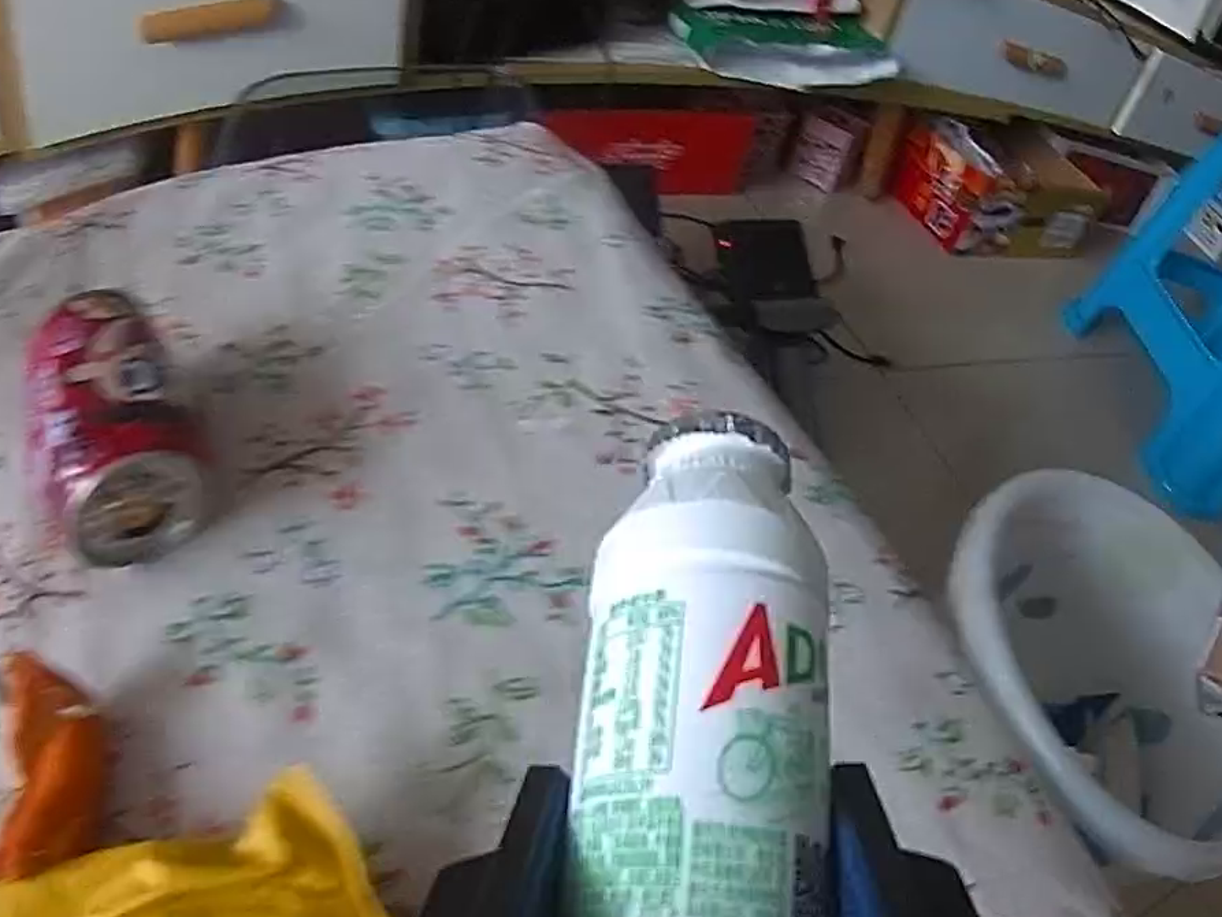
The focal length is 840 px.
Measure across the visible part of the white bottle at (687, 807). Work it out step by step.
Physical size ≈ 3.2 cm
Edges: (573, 800), (827, 817)
Size in pixels = sqrt((827 - 573)^2 + (817 - 800)^2) = 255 px
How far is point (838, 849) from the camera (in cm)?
10.2
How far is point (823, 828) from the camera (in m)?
0.103
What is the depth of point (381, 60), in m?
0.622
